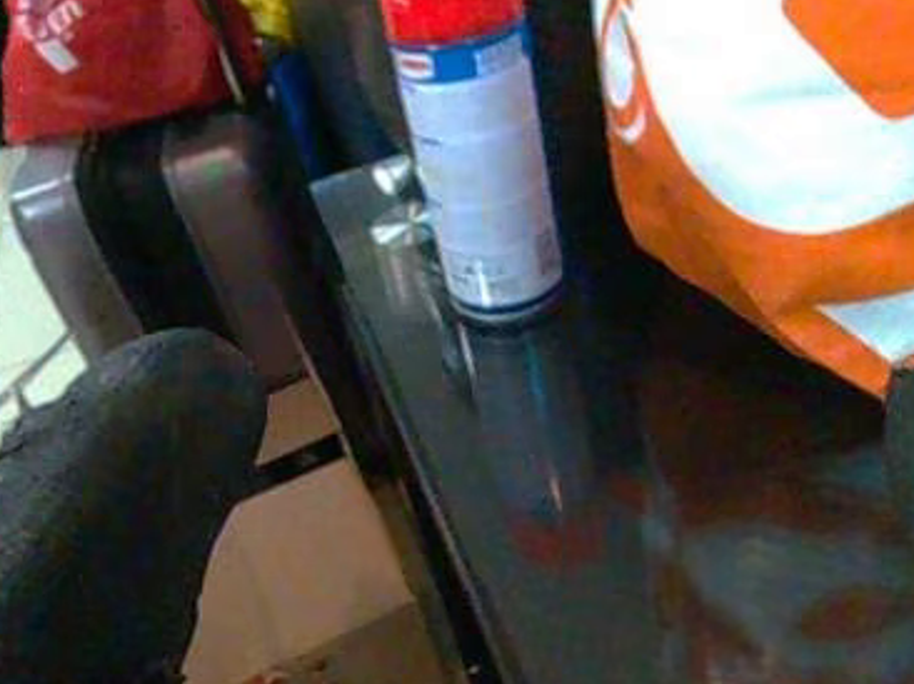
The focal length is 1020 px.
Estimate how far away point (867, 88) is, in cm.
33.9
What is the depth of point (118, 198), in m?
0.982
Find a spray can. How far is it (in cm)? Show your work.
Pixel: (465, 91)
Endpoints: (402, 111), (534, 87)
Span in pixels = sqrt((534 - 402)^2 + (111 - 87)^2) = 134 px
True span: about 5.9 cm
Depth = focal length * true span / span in pixels = 1020 * 5.9 / 134 = 44.9 cm
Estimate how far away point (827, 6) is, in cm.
32.7
